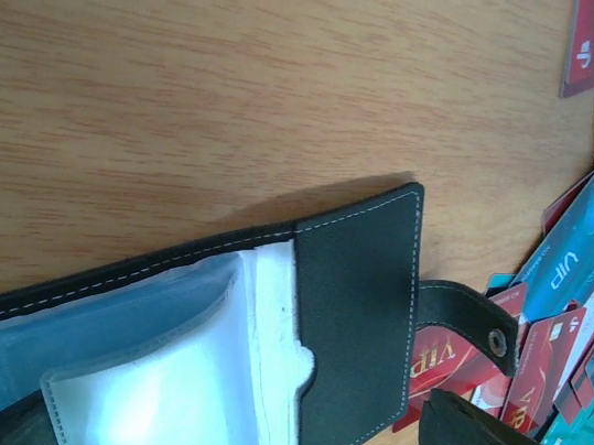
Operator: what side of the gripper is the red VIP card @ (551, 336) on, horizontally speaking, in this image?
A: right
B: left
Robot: A
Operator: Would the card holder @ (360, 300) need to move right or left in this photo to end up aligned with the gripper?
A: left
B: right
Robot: A
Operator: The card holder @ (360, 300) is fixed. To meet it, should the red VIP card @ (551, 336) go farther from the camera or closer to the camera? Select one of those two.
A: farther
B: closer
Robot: B
